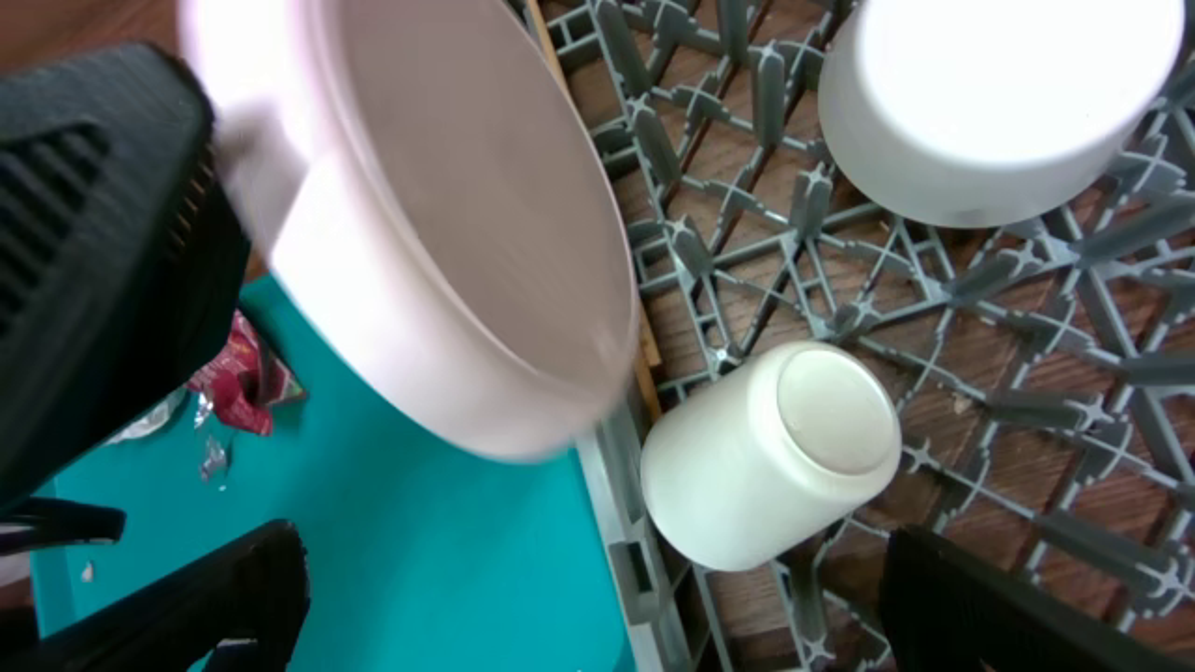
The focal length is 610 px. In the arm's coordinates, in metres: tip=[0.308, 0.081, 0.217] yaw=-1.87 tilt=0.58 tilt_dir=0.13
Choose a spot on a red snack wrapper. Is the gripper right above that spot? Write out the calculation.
Red snack wrapper: pixel (247, 381)
Where the gripper would land: (685, 463)
Offset right in the picture ~ -0.271 m
Offset up in the picture ~ 0.028 m
Picture right, in the arm's axes = (cos(yaw), sin(yaw)) = (cos(-1.87), sin(-1.87)) = (-0.295, -0.956)
Picture up, in the arm's axes = (-sin(yaw), cos(yaw)) = (0.956, -0.295)
Move = offset right * picture right + offset up * picture up = -0.271 * (-0.295, -0.956) + 0.028 * (0.956, -0.295) = (0.107, 0.251) m
Target = tip + move = (0.308, 0.081) + (0.107, 0.251) = (0.415, 0.332) m
Length of the move = sqrt(0.107**2 + 0.251**2) = 0.273 m
Lined up (within 0.02 m)? 0.273 >= 0.02, so no
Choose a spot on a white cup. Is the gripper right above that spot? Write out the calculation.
White cup: pixel (773, 450)
Where the gripper would land: (685, 463)
Offset right in the picture ~ 0.029 m
Offset up in the picture ~ 0.007 m
Picture right, in the arm's axes = (cos(yaw), sin(yaw)) = (cos(-1.87), sin(-1.87)) = (-0.295, -0.956)
Picture up, in the arm's axes = (-sin(yaw), cos(yaw)) = (0.956, -0.295)
Move = offset right * picture right + offset up * picture up = 0.029 * (-0.295, -0.956) + 0.007 * (0.956, -0.295) = (-0.002, -0.030) m
Target = tip + move = (0.308, 0.081) + (-0.002, -0.030) = (0.306, 0.051) m
Length of the move = sqrt((-0.002)**2 + (-0.030)**2) = 0.030 m
Lined up (within 0.02 m)? 0.030 >= 0.02, so no
